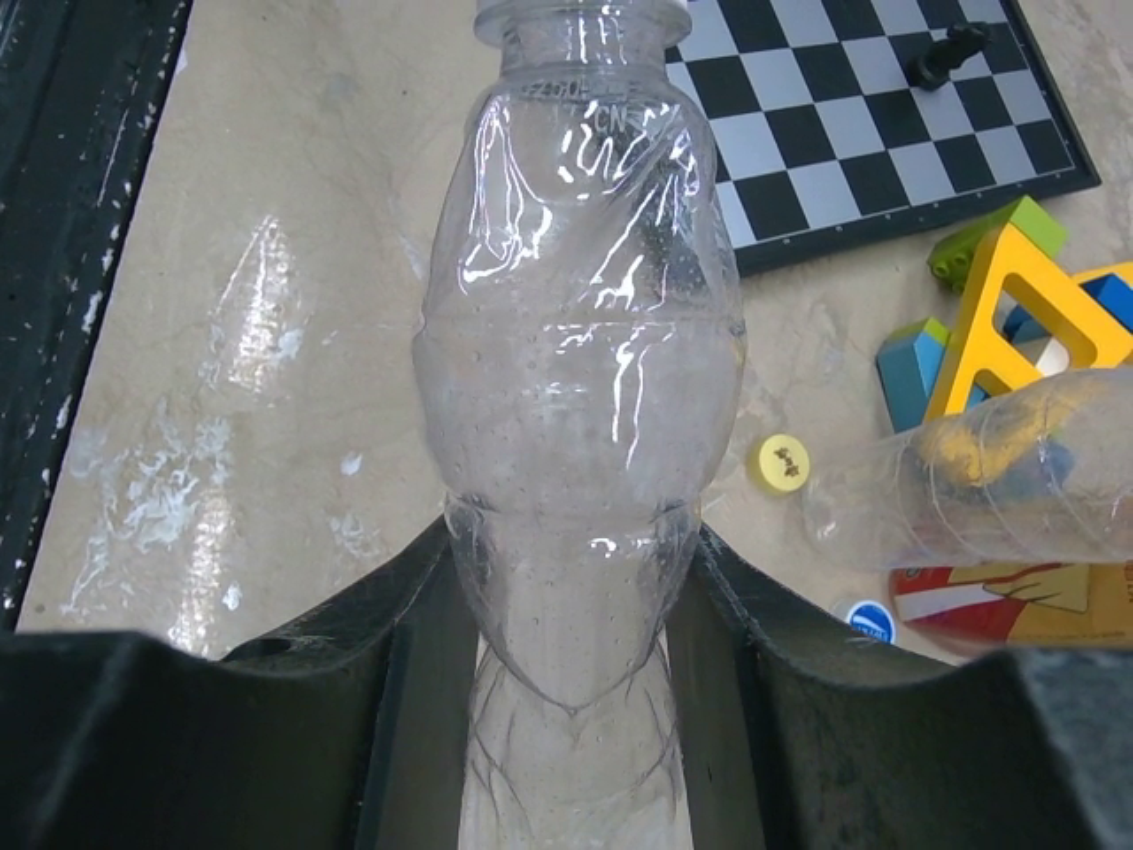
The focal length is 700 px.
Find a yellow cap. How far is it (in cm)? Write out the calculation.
Pixel: (776, 461)
Opposite edges: (760, 444), (801, 485)
Span in the image = √((801 − 760)² + (485 − 444)²) = 58 px
Physical span ≈ 2.9 cm
Distance = focal length × physical span / span in the image = 700 × 2.9 / 58 = 35.0 cm
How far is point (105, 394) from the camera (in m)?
0.279
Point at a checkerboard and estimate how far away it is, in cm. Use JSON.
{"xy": [840, 158], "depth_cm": 38.4}
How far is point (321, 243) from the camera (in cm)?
31.6
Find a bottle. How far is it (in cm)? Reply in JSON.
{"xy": [579, 344], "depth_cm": 8.4}
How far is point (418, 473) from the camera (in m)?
0.307
